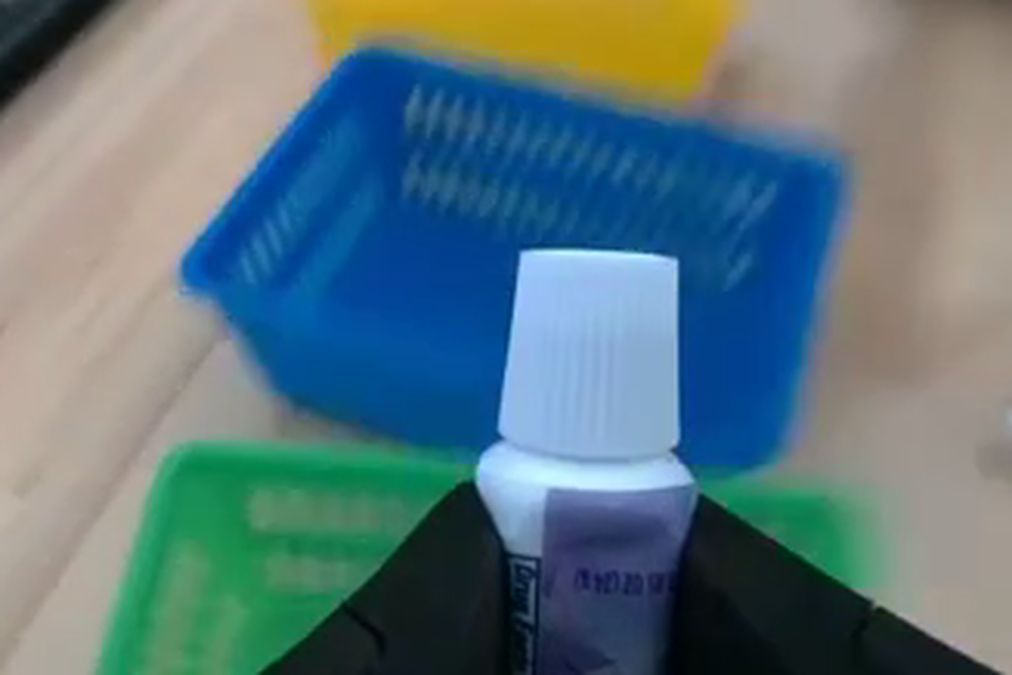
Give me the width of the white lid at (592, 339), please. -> ~1.6 cm
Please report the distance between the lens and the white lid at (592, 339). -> ~9.7 cm
